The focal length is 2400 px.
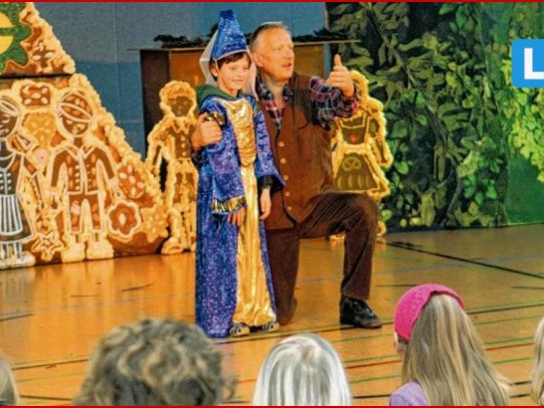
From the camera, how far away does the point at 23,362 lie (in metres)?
11.1

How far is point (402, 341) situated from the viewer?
676cm

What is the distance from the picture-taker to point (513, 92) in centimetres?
1812

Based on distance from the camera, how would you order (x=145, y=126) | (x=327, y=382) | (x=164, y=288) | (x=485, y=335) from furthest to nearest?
(x=145, y=126) > (x=164, y=288) > (x=485, y=335) > (x=327, y=382)

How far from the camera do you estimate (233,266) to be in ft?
39.0

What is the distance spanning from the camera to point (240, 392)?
32.3 ft

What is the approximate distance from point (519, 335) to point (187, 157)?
5.86m

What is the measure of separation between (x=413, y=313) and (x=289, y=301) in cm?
567

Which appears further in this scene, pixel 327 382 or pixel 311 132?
pixel 311 132

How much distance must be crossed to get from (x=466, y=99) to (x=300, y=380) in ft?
42.5

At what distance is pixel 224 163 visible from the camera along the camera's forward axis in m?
11.7

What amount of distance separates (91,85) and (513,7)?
3.34m

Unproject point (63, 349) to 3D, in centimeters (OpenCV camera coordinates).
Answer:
(-100, 70, 1149)

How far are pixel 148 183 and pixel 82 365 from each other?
6062 mm

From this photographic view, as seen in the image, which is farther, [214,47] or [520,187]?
[520,187]

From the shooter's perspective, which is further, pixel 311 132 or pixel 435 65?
pixel 435 65

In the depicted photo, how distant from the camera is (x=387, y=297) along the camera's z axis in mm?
13518

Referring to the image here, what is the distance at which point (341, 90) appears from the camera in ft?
39.8

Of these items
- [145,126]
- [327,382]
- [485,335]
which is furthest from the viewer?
[145,126]

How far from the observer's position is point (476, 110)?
59.1 feet

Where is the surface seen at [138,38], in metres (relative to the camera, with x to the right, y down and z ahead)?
(-0.95, -1.18, 17.09)

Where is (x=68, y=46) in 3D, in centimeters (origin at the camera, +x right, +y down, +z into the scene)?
(-143, -111, 1686)

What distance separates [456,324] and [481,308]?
19.8 feet
